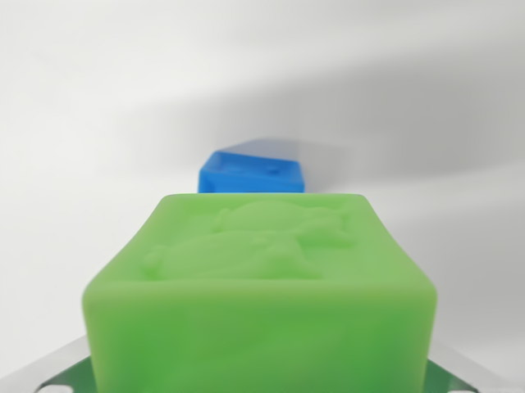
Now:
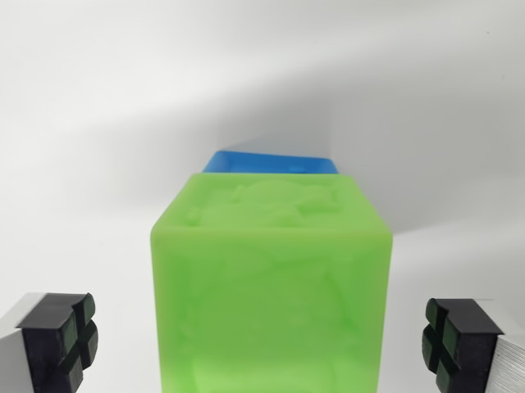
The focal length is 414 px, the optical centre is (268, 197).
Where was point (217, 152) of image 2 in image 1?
[214, 153]
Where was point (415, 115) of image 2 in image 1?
[361, 133]
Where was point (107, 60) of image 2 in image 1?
[136, 80]
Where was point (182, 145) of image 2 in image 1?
[188, 145]
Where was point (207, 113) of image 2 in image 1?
[207, 123]
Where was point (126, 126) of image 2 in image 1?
[147, 129]
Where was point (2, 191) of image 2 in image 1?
[49, 172]
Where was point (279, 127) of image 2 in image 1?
[260, 136]
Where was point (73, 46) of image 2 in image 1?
[111, 68]
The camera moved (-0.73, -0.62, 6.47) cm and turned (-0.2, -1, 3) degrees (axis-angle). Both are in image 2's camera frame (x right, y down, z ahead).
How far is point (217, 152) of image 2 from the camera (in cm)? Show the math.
In image 1: (214, 153)
Lens distortion: small
Without the rotation = (214, 153) rotated by (0.2, 1, -3) degrees = (219, 154)
Shift in x = 219 - 217 = 2 px, too small to triangulate
Estimated depth ≈ 18.9 cm
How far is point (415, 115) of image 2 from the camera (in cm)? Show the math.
In image 1: (361, 133)
Lens distortion: small
Without the rotation = (361, 133) rotated by (0.2, 1, -3) degrees = (365, 126)
Shift in x = 365 - 415 = -50 px
Pixels from centre = 365 - 268 = 97 px
Depth = (focal length × move right - pixels from centre × move ahead) / shift = (414 × (-0.73) - 97 × 6.47) / (-50) = (-302.22 - 627.59) / (-50) = -929.81 / (-50) = 18.6 cm
